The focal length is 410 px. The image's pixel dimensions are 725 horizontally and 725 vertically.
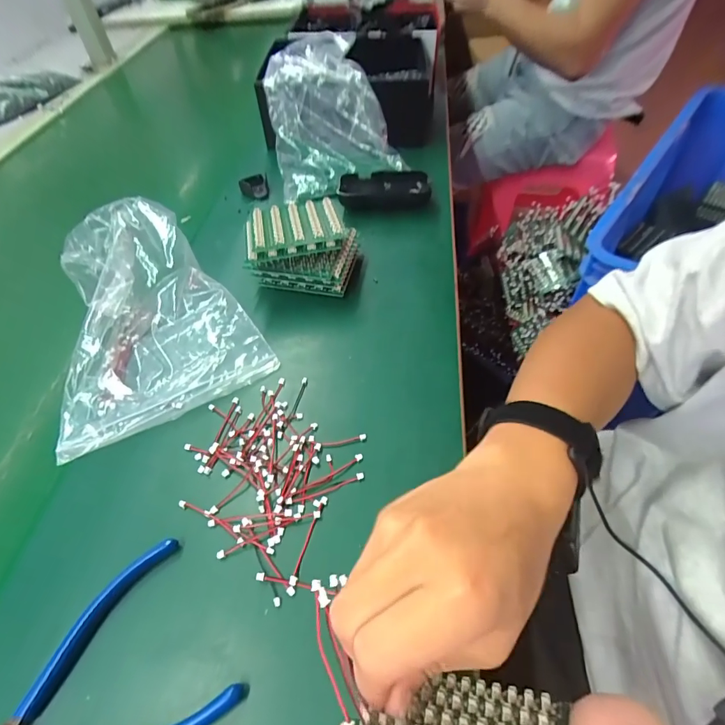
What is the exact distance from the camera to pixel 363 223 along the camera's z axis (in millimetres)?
501

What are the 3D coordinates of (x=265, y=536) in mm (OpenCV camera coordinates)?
(-65, 116, 277)

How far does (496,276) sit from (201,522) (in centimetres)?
75.6

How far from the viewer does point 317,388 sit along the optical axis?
0.35m

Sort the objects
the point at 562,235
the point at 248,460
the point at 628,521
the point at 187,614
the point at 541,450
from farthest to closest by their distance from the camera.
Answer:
the point at 562,235 → the point at 628,521 → the point at 248,460 → the point at 187,614 → the point at 541,450

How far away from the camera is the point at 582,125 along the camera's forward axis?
1041 millimetres

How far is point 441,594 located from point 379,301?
309 millimetres

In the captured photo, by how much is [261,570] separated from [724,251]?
1.135 ft

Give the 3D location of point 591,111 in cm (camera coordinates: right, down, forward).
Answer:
(56.1, -61.6, 101.3)

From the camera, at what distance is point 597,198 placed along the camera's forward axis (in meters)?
0.74

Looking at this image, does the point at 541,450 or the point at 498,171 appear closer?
the point at 541,450

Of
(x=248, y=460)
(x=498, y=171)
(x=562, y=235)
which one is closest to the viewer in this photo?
(x=248, y=460)

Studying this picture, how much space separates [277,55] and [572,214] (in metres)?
0.56

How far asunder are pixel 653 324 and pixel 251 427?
29.9 cm

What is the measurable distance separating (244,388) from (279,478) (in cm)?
9.0

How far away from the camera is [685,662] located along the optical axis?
29.5 centimetres

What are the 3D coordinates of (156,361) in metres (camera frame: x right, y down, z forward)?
(-0.178, -0.001, 0.356)

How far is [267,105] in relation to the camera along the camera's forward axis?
547 mm

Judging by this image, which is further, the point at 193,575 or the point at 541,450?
the point at 193,575

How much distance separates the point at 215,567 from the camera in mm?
267

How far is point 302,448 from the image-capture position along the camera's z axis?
314mm

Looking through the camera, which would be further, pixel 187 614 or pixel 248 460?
pixel 248 460

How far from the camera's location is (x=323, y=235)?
382 millimetres
